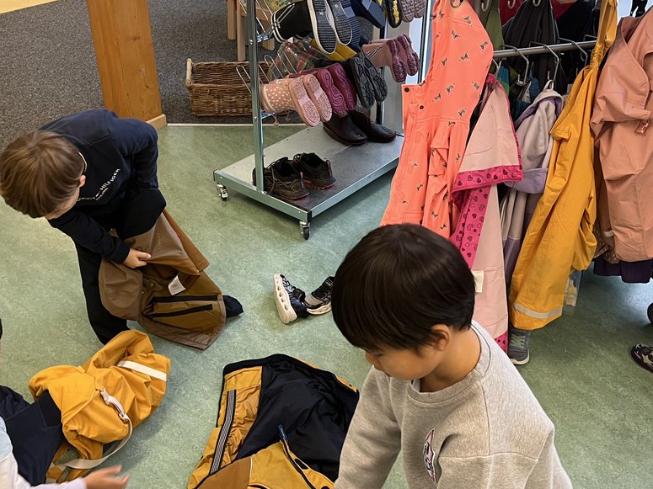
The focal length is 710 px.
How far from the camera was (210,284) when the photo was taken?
267 cm

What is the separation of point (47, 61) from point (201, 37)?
111cm

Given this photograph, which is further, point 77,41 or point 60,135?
point 77,41

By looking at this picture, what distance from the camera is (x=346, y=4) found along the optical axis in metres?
2.96

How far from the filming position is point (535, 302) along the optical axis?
93.4 inches

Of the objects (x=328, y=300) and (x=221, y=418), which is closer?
(x=221, y=418)

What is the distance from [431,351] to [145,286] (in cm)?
178

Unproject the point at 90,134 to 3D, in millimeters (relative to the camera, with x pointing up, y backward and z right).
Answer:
(325, -2161, -696)

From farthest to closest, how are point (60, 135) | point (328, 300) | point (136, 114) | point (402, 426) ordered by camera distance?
point (136, 114) → point (328, 300) → point (60, 135) → point (402, 426)

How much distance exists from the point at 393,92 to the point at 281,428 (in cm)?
247

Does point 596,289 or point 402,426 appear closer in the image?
point 402,426

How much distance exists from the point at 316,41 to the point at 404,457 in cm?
203

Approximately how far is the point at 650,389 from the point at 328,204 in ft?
5.25

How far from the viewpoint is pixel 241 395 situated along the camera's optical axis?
2293mm

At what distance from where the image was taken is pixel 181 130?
421 centimetres

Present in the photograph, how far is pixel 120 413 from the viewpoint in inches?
85.6

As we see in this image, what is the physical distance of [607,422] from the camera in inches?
92.2

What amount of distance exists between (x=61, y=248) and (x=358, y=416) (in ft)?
7.31

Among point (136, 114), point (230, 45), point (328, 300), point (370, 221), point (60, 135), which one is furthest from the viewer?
point (230, 45)

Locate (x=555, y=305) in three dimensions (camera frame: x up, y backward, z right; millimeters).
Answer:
(-211, -2384, 786)

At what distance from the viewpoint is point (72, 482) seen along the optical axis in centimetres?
194

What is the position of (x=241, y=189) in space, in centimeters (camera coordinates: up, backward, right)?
(26, -348, -41)

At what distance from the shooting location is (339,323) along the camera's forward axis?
101 centimetres
